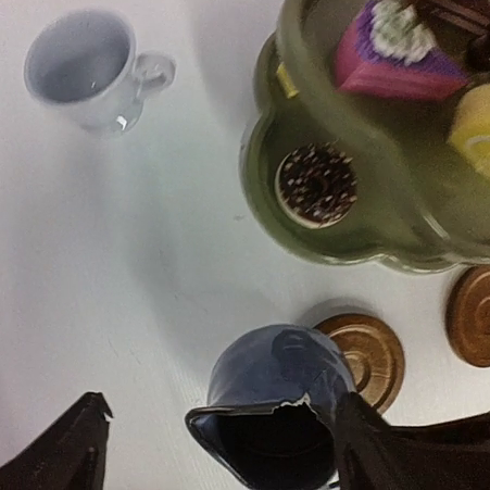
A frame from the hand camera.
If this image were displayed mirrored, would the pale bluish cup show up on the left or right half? right
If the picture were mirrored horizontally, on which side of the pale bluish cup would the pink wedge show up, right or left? left
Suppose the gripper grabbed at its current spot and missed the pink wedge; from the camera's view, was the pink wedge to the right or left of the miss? right
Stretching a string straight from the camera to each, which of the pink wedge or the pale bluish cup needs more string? the pale bluish cup
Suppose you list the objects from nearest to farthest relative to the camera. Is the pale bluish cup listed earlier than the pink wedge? no
